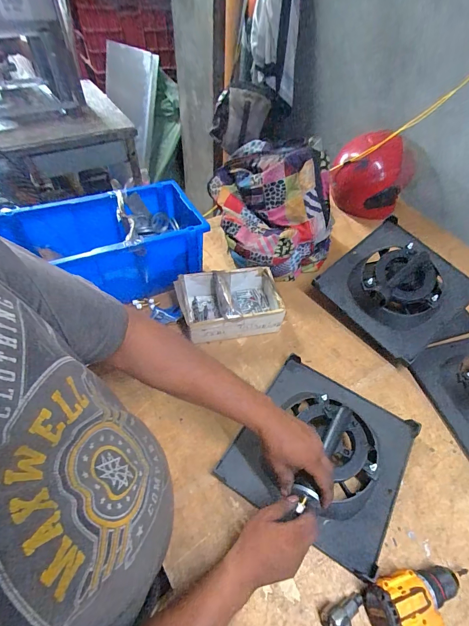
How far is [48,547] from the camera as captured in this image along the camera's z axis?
0.196 meters

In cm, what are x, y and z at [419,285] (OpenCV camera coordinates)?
(41.6, -5.6, 68.7)

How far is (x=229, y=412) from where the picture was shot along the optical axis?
0.419 metres

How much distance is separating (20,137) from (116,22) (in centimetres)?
107.6

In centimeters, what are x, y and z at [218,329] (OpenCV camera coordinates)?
(-3.3, 4.2, 69.0)

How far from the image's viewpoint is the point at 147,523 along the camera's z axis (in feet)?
1.030

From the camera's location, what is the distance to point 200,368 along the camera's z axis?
1.370ft

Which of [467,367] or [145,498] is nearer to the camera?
[145,498]

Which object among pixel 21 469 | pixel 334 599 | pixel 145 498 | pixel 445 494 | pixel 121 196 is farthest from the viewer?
pixel 121 196

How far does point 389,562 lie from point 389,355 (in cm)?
41.0

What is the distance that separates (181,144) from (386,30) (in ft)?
4.499

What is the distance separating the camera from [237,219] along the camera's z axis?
2.766ft

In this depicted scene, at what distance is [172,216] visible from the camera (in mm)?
851

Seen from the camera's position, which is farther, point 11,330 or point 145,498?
point 145,498

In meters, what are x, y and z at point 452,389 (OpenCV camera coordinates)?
(0.482, 0.171, 0.644)

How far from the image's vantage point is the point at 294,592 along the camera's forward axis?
422 millimetres

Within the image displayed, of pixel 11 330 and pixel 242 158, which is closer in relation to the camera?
pixel 11 330

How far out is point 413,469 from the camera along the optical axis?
54.4 centimetres

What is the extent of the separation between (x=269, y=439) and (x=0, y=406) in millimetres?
319

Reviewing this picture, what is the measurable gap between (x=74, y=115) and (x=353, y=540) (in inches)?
70.39

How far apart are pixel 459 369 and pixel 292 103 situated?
3.999 ft

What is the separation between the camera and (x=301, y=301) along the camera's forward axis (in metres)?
0.827

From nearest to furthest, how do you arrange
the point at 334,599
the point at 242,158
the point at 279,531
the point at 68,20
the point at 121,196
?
the point at 279,531 → the point at 334,599 → the point at 121,196 → the point at 242,158 → the point at 68,20
